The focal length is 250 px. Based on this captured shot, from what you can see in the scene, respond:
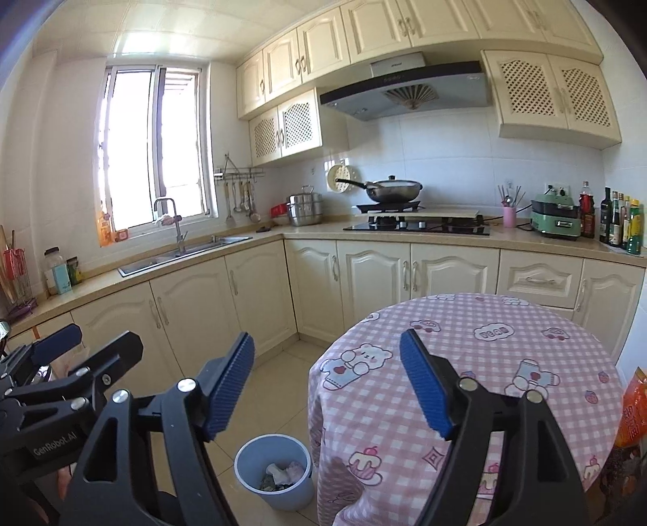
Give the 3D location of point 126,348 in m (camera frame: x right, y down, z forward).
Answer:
(-0.107, 0.041, 0.097)

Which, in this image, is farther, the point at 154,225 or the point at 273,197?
the point at 273,197

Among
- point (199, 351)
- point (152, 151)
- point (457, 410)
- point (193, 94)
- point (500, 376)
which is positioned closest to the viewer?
point (457, 410)

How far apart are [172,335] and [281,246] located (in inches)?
33.09

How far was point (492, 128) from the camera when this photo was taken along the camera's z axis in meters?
1.062

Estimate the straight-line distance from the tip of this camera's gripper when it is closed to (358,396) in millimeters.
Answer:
241

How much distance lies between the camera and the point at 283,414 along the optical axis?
1084mm

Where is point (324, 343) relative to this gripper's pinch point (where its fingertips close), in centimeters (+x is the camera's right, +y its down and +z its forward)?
(-1.3, 44.6, 148.1)

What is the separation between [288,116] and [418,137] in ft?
3.066

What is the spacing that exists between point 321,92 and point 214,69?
1036 mm

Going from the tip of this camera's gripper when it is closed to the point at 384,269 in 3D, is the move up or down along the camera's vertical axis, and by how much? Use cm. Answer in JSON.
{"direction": "up", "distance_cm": 4.5}

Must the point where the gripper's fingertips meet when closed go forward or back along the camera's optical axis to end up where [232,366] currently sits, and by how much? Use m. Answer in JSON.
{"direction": "back", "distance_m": 0.032}

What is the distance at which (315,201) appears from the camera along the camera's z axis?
1797 millimetres

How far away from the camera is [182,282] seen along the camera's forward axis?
3.410 feet

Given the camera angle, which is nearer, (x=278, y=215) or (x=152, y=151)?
(x=152, y=151)

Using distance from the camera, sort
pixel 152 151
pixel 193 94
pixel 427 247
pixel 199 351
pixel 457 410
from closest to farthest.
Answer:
pixel 457 410
pixel 427 247
pixel 199 351
pixel 152 151
pixel 193 94

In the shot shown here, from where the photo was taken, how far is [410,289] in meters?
1.123

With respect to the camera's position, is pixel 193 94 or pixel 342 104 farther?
pixel 193 94

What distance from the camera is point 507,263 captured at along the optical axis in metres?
0.809

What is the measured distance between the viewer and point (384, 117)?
1.462 meters

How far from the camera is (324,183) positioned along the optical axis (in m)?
1.920

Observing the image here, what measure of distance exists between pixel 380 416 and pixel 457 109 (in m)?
1.656

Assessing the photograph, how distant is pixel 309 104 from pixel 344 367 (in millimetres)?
1667

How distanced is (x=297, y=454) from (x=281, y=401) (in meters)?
0.519

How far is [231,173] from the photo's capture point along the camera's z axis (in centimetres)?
178.5

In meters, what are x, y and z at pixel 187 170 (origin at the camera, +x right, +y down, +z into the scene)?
(-1.098, -0.796, 1.633)

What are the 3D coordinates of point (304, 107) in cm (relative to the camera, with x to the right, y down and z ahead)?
(-14.7, -112.8, 145.6)
